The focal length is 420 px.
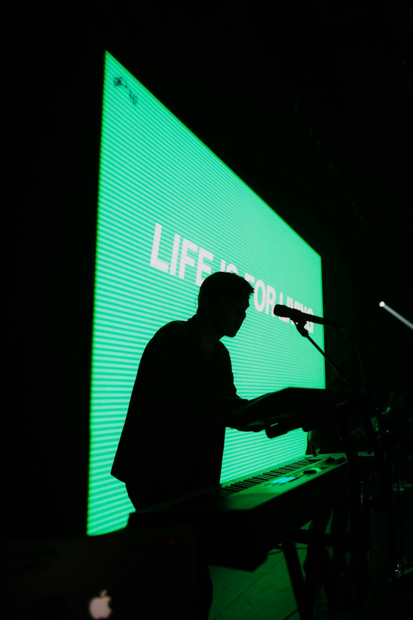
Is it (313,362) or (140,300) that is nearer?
(140,300)

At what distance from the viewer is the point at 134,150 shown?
2391 mm

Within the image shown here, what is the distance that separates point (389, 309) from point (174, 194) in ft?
26.5

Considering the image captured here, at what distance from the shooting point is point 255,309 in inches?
135

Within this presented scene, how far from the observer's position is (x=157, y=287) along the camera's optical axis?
2475mm

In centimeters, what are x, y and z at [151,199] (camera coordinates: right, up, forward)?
(-32, 65, 248)

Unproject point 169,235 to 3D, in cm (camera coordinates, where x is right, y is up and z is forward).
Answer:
(-23, 46, 260)

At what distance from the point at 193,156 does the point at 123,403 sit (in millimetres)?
1773

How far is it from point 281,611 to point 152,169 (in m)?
2.55

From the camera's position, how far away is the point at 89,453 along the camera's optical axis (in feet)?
6.19

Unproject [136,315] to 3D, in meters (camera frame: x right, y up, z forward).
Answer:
(-0.38, -0.03, 2.30)

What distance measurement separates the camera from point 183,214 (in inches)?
108

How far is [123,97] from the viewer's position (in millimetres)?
2348

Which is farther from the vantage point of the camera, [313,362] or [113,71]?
[313,362]

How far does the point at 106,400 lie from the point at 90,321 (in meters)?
0.40

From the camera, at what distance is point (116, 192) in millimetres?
2230

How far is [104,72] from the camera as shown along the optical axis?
2195 millimetres

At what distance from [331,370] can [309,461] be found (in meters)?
4.34

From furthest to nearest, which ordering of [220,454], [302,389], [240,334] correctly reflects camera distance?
[240,334] → [220,454] → [302,389]

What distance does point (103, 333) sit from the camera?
2.06 m

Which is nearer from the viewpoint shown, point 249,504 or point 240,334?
point 249,504

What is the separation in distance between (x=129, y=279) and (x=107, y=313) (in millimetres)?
258

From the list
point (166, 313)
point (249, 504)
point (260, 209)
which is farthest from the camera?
point (260, 209)
